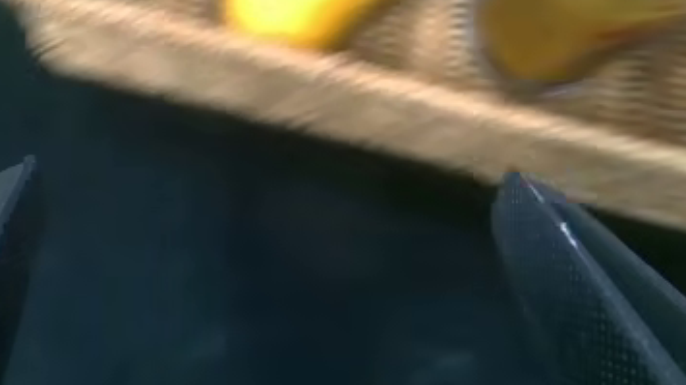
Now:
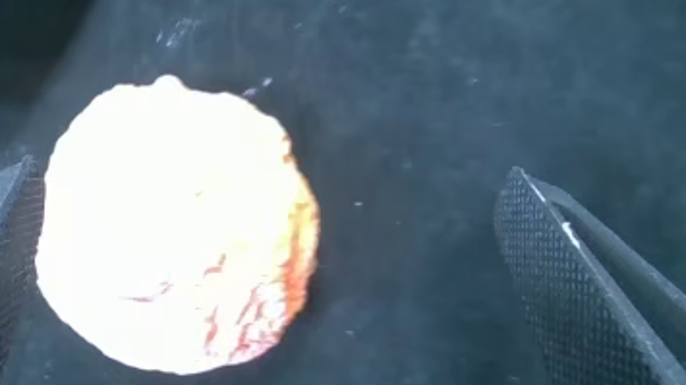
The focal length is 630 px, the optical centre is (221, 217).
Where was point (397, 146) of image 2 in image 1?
out of view
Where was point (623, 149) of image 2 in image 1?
[129, 331]
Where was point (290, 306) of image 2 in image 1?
out of view
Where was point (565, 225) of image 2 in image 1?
on the gripper
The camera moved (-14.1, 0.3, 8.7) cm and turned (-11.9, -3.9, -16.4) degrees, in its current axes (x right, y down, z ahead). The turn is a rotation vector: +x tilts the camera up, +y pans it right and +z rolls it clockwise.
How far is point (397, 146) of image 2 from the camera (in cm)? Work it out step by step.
Match in image 1: out of view, so can't triangulate
Depth by eye ≈ 18.6 cm
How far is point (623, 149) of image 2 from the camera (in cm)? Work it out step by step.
Match in image 1: (129, 331)
Lens distortion: small
Without the rotation = (129, 331) rotated by (11.9, 3.9, 16.4) degrees = (163, 176)
Disparity in x = 163 - 623 = -460 px
Pixels from centre = 163 - 221 = -58 px
Depth = (focal length * move right - pixels from centre * move ahead) / disparity = (630 * (-14.1) - (-58) * 8.7) / (-460) = (-8883 - (-504.6)) / (-460) = -8378.4 / (-460) = 18.2 cm
